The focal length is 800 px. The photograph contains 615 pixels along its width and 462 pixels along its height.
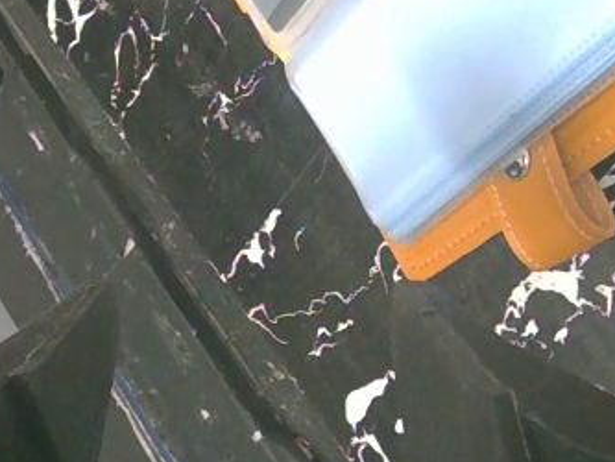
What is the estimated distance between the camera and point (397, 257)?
22.8 centimetres

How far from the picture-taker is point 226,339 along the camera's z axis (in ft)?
1.030

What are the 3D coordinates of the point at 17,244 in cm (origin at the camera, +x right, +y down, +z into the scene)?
(-14.8, 0.7, 40.1)

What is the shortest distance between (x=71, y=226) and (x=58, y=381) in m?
0.276

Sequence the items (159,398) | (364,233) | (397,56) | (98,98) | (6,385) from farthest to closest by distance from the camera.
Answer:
1. (159,398)
2. (98,98)
3. (364,233)
4. (397,56)
5. (6,385)

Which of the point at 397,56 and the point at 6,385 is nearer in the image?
the point at 6,385

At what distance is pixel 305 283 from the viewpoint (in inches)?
10.84

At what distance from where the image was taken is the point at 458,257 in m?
0.220

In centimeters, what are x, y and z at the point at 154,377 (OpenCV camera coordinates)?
(-6.8, 6.4, 35.3)

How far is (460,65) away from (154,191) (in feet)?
0.538

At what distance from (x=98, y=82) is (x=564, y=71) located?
208 millimetres

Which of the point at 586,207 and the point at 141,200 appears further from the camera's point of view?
the point at 141,200

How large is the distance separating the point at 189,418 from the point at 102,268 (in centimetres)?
7.7

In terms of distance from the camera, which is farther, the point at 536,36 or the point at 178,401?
the point at 178,401

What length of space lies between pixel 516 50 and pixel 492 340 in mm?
94

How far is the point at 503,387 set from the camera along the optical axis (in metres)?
0.091

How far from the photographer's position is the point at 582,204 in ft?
0.598

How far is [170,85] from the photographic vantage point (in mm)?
295

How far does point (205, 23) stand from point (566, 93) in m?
0.143

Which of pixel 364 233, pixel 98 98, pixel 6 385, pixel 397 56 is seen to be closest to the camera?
pixel 6 385

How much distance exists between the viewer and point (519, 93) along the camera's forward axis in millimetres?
183

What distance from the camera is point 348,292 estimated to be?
26.4 centimetres

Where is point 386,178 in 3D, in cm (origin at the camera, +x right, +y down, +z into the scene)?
(2.1, -1.4, 21.5)
